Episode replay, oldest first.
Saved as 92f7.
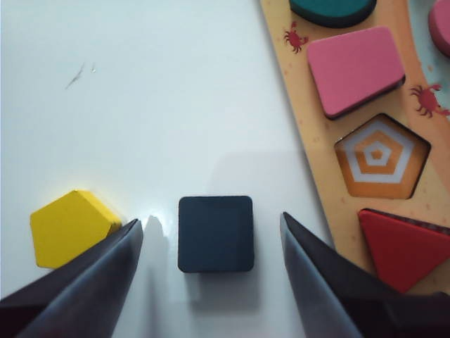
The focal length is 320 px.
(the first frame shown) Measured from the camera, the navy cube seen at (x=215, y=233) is 134 mm away.
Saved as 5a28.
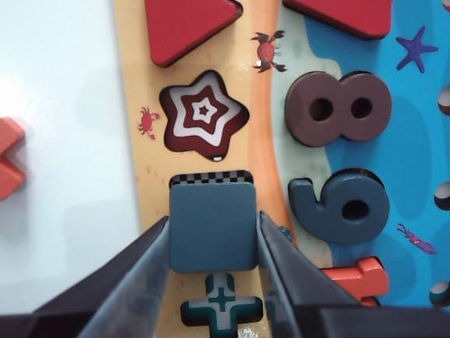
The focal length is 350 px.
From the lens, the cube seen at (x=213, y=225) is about 128 mm away.
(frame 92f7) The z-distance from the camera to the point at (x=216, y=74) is 151 mm.
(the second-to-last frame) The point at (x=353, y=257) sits 136 mm from the camera.
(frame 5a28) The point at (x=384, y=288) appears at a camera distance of 144 mm.
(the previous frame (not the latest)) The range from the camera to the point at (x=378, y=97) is 131 mm.
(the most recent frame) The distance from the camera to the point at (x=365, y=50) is 129 mm.
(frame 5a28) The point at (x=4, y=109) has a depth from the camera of 129 mm.
